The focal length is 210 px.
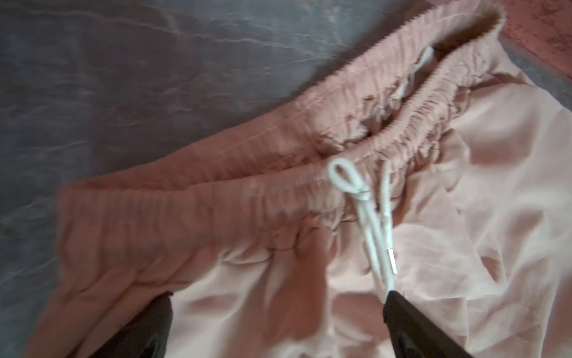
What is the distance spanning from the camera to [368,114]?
0.504 ft

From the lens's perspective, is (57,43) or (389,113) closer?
(57,43)

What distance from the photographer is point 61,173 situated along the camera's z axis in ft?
0.31

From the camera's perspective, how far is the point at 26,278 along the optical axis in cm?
8.9

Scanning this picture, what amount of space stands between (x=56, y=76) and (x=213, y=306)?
0.12m

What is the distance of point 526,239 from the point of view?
0.19 m

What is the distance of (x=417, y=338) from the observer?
0.07 m

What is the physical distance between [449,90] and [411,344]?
162 millimetres

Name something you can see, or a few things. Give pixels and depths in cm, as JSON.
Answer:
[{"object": "white drawstring", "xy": [356, 190], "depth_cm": 12.4}, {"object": "gathered waistband", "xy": [305, 177], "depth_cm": 12.3}]

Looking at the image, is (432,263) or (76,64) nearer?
(76,64)

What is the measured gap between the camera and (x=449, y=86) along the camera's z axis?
0.16m

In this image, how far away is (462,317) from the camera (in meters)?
0.17

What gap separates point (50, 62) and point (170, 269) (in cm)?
10.4

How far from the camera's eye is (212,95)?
12.3cm

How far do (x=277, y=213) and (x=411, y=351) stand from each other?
0.08 m

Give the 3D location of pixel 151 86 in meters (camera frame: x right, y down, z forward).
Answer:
(-0.070, -0.045, 0.110)

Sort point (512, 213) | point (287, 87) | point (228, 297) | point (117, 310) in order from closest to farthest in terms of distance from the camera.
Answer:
point (117, 310) → point (228, 297) → point (287, 87) → point (512, 213)

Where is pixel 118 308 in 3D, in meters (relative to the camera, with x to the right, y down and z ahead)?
(-0.070, 0.050, 0.086)
